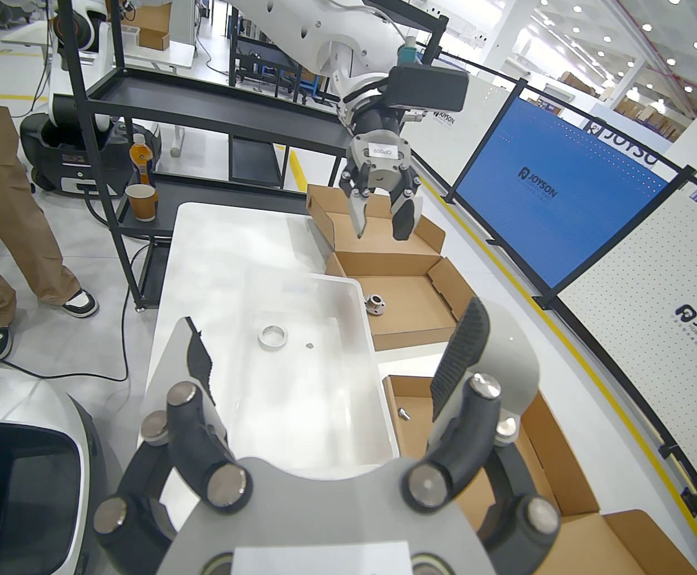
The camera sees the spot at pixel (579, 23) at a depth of 2.56 m.
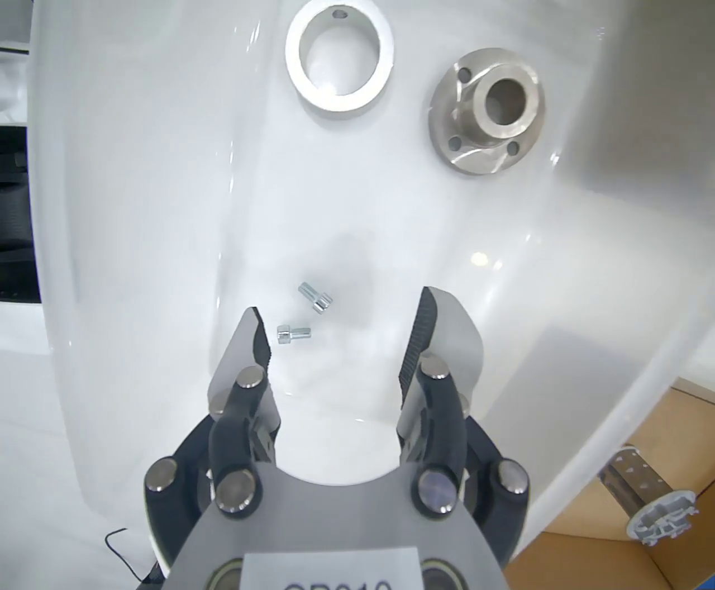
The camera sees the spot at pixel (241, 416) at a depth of 0.07 m.
